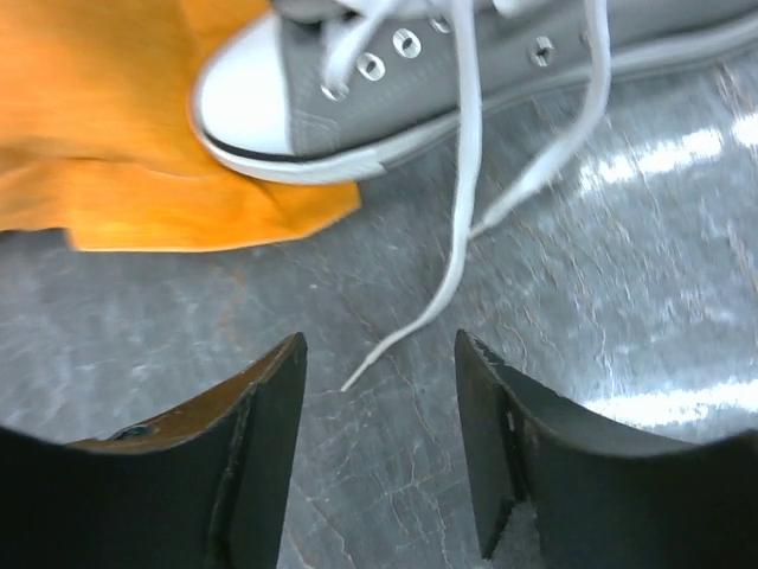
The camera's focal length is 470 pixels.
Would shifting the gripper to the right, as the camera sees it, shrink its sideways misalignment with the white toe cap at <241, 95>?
no
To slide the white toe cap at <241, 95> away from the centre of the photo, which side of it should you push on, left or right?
right
